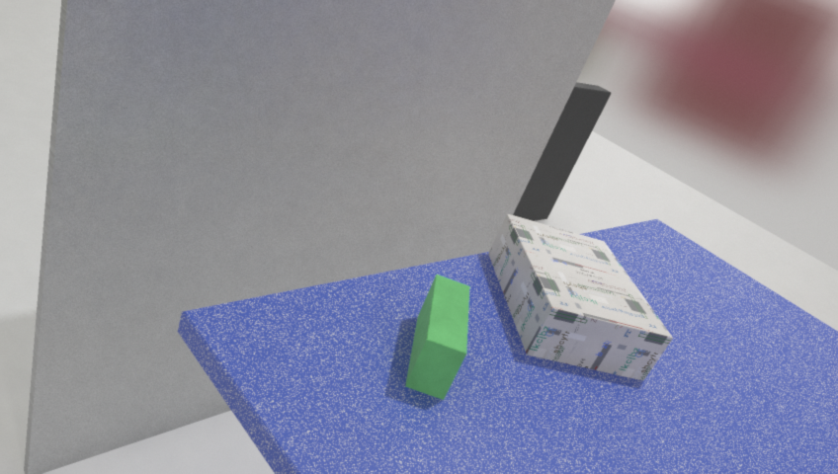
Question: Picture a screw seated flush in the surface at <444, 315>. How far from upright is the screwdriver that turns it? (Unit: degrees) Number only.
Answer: 0

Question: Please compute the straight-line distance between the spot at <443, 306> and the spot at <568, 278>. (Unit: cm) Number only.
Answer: 22.7

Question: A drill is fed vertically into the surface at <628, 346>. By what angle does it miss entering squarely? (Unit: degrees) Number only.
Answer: 90

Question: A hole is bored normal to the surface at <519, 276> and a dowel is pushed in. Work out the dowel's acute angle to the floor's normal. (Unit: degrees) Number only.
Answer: 90

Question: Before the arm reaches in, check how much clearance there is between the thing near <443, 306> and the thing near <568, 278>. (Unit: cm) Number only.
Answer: 10.0

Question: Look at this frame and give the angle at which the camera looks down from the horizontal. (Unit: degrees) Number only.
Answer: 26

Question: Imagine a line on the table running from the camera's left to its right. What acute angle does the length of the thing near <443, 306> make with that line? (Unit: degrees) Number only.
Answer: 84

